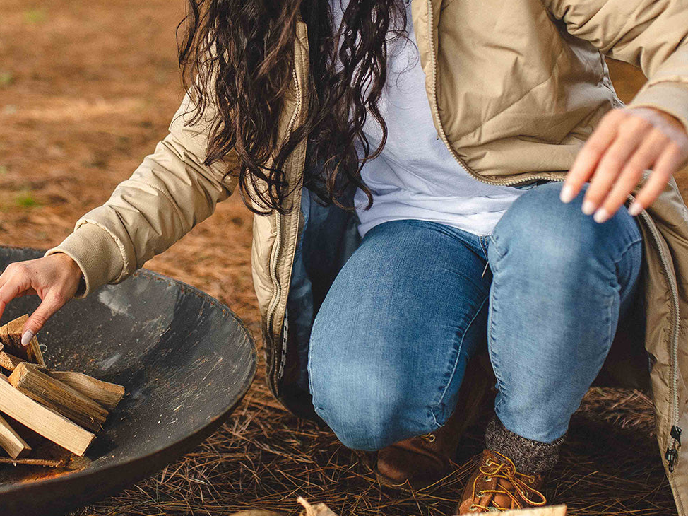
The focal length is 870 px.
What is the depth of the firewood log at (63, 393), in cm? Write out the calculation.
Edge pixels: (13, 371), (102, 425)
Real span ~ 18.0 cm
Span in pixels = sqrt((102 - 13)**2 + (425 - 371)**2) = 104 px
Distance from the camera = focal length * real span / span in pixels = 870 * 18.0 / 104 = 150.6 cm
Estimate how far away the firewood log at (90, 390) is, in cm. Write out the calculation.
Edge pixels: (47, 369), (112, 409)
Real span ~ 14.1 cm
Span in pixels = sqrt((112 - 47)**2 + (409 - 369)**2) = 76 px
Distance from the camera = focal length * real span / span in pixels = 870 * 14.1 / 76 = 161.4 cm
